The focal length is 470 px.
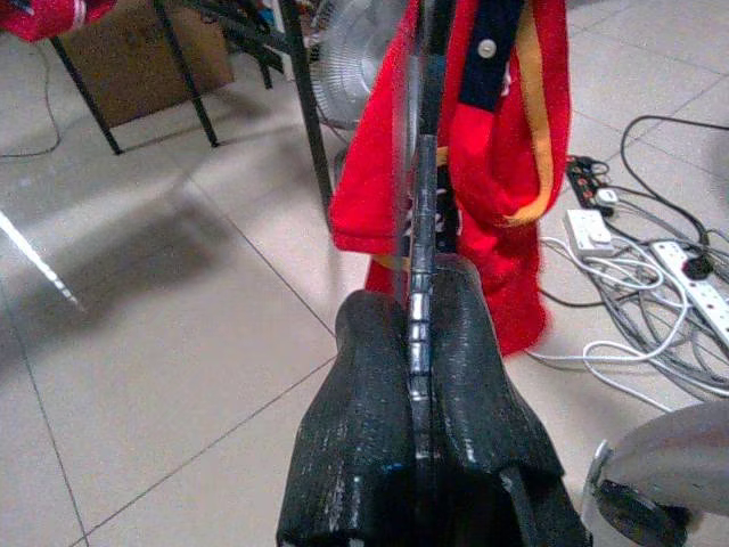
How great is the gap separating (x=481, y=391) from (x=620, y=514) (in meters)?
0.557

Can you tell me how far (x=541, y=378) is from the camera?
912mm

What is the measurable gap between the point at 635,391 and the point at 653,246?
40.1cm

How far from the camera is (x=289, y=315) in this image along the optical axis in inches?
40.02

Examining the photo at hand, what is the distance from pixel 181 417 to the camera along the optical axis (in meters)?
0.883

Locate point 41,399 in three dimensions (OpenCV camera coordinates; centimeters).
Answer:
(-63.9, 24.8, 90.6)

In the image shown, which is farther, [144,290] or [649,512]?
[144,290]

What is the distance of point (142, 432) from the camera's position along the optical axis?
2.844ft

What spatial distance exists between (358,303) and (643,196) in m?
1.371

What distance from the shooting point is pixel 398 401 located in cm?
6.4

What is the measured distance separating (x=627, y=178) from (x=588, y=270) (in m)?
0.375

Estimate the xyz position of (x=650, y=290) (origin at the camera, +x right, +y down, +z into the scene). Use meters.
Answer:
(0.625, 0.039, 1.031)

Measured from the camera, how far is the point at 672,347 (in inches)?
36.97

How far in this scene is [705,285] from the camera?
3.322ft

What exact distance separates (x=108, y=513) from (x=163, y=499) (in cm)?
9.1

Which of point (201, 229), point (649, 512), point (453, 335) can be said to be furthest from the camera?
point (201, 229)

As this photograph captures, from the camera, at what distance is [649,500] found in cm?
47.2

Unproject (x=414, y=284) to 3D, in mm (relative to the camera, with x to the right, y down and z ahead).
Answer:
(7, 2, 77)

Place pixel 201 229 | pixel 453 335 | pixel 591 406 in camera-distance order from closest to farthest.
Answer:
pixel 453 335 → pixel 591 406 → pixel 201 229

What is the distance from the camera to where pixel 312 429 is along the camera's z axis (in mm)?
69

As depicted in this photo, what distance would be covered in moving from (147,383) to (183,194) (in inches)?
22.14

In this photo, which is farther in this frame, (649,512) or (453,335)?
(649,512)

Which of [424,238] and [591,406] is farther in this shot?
[591,406]
